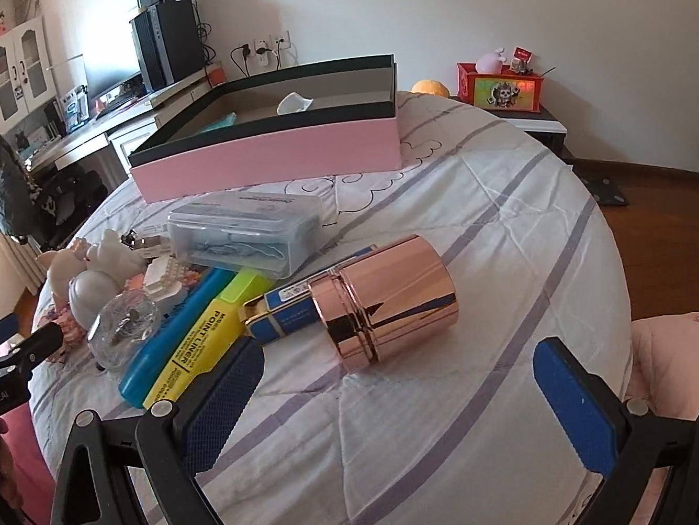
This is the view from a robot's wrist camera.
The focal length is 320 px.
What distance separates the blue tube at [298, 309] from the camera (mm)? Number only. 153
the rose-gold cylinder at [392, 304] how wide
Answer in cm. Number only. 5.3
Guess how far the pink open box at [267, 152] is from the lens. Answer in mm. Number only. 249
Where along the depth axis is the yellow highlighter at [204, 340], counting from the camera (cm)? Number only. 13.8
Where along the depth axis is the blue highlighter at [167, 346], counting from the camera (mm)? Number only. 135
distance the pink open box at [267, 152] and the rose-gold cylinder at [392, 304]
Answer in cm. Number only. 19.6
